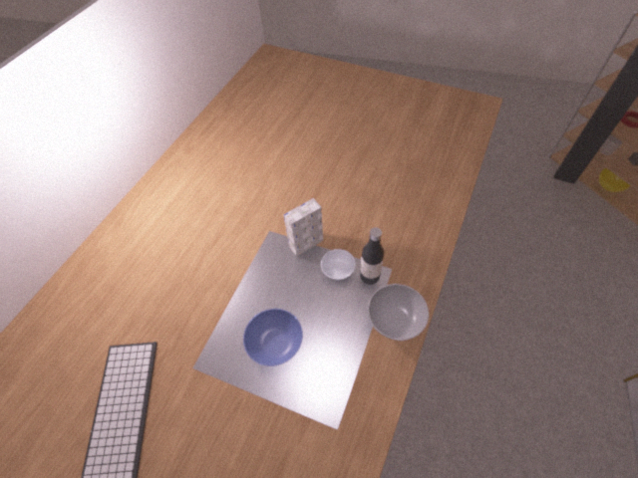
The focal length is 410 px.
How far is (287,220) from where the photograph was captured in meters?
1.143

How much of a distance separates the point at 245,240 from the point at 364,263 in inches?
16.23

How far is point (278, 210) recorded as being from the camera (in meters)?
1.378

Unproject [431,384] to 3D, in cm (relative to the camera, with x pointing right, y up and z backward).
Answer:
(50.4, -65.7, -183.6)

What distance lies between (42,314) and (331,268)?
0.862 meters

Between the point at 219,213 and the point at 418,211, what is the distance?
665mm

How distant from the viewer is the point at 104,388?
3.464ft

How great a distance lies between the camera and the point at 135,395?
3.431 feet

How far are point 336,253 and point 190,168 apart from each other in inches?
25.82

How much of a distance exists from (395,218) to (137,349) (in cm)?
86.2

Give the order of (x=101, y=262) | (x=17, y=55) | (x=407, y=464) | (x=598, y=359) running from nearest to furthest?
(x=17, y=55), (x=101, y=262), (x=407, y=464), (x=598, y=359)

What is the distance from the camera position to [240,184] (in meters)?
1.450

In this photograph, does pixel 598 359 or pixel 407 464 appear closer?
pixel 407 464

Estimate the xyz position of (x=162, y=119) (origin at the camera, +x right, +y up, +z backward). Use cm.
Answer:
(-57.0, 43.5, -149.1)

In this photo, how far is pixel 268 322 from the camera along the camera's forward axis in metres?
1.140

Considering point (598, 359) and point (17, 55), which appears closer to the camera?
point (17, 55)

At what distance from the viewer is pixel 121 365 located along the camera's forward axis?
1090mm

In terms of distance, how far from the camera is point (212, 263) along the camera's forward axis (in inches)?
50.12

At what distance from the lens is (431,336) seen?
196.0cm

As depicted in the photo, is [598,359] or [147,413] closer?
[147,413]

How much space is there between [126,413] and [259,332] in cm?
38.1

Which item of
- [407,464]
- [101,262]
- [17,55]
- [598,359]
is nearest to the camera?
[17,55]

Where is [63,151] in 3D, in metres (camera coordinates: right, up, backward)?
(-0.730, 0.249, -1.165)
